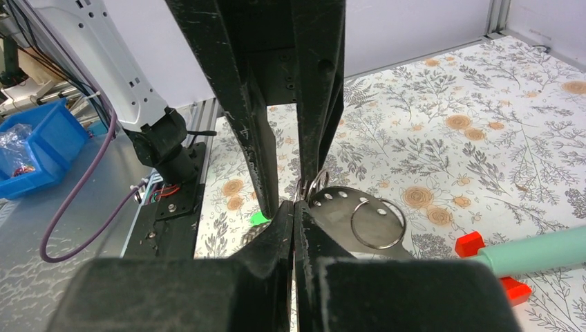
In which direction and by how much should the end effector translate sideways to align with the green tag? Reply in plain English. -> The sideways correction needed to align the end effector with the green tag is 6.1 cm left.
Which way is the teal stick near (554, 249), left or right of the gripper jaws? Reply in plain English. -> From the hand's current position, the teal stick is to the right.
Quick one: depth of the teal stick? Reply in plain English. -> From the viewpoint of this photo, the teal stick is 29.4 cm away.
Along the gripper's pointing direction, how far is the fingertip plane from the green tag? Reply in plain English. -> The axial distance from the jaws to the green tag is 14.7 cm.
